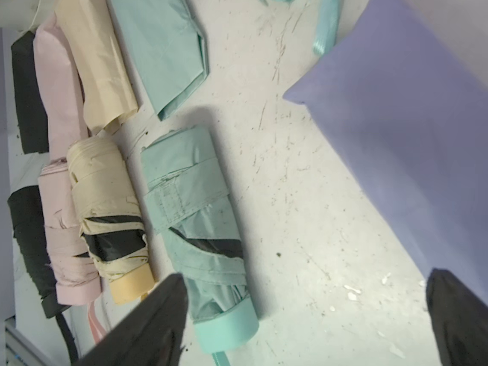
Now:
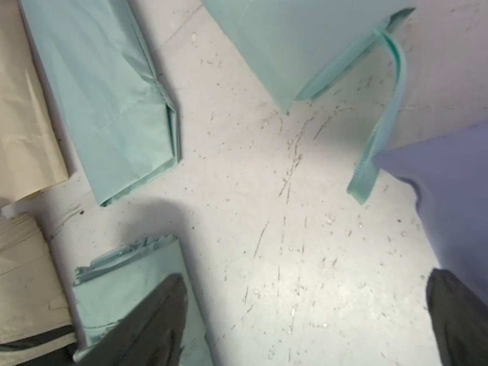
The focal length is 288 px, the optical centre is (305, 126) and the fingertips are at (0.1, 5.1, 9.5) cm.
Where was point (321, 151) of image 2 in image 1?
[297, 39]
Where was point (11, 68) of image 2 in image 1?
[101, 34]
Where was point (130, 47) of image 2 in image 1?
out of view
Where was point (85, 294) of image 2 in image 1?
[148, 156]
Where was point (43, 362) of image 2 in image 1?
[123, 235]
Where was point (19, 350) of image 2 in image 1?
[108, 223]
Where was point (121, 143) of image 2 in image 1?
[169, 66]
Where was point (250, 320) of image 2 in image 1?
[258, 179]
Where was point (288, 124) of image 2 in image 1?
[275, 26]
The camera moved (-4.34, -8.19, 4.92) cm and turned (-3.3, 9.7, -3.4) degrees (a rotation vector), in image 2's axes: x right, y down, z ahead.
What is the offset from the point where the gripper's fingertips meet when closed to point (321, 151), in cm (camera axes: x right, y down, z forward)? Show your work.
In image 1: (297, 39)
Lens distortion: small
Corrected for the turn = (297, 39) rotated by (3.3, -9.7, 3.4) degrees = (253, 17)
Shift in y = 17 − 151 = -134 px
Pixels from centre = 17 − 126 = -109 px
Depth = (focal length × move down − pixels from centre × move ahead) / shift = (288 × (-8.19) − (-109) × 4.92) / (-134) = (-2358.72 − (-536.28)) / (-134) = -1822.44 / (-134) = 13.6 cm
Right of the camera = (x − centre x) × depth / focal length = (321 − 305) × 13.6 / 288 = 0.8 cm
Down from the camera = (y − centre y) × depth / focal length = (151 − 126) × 13.6 / 288 = 1.2 cm
From the fingertips = (right, down, depth) − fingertips = (0.8, 1.2, 13.6) − (0.1, 5.1, 9.5) = (0.7, -3.9, 4.1) cm
Between the fingers? no
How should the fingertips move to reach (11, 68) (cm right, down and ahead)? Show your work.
In image 1: (101, 34)
Lens distortion: small
Corrected for the turn = (101, 34) rotated by (3.3, -9.7, 3.4) degrees = (18, -16)
Shift in y = -16 − 68 = -84 px
Pixels from centre = -16 − 126 = -142 px
Depth = (focal length × move down − pixels from centre × move ahead) / shift = (288 × (-8.19) − (-142) × 4.92) / (-84) = (-2358.72 − (-698.64)) / (-84) = -1660.08 / (-84) = 19.8 cm
Right of the camera ≈ -20.2 cm
Down from the camera ≈ -3.7 cm
From the fingertips = (right, down, depth) − fingertips = (-20.2, -3.7, 19.8) − (0.1, 5.1, 9.5) = (-20.3, -8.8, 10.3) cm
Between the fingers? no
